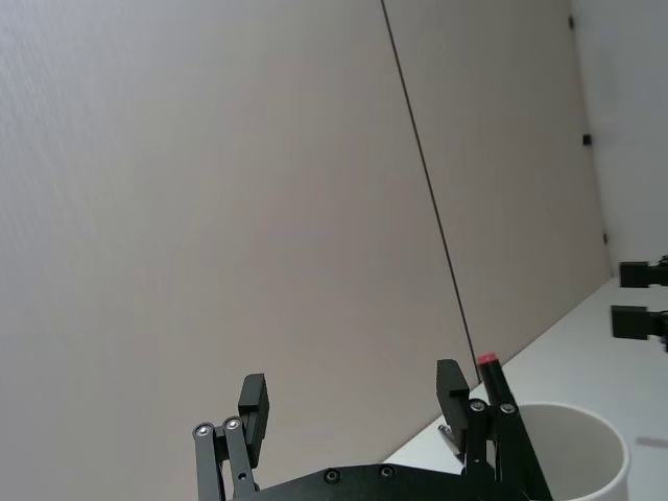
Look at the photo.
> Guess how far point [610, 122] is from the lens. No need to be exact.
68 cm
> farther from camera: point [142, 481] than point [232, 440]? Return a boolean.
true
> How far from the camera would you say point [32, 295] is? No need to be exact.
27 cm
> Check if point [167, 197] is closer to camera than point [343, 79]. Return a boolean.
true
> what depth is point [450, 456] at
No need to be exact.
41 cm
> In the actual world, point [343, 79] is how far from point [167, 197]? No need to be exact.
22 cm
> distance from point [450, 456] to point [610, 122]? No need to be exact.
60 cm
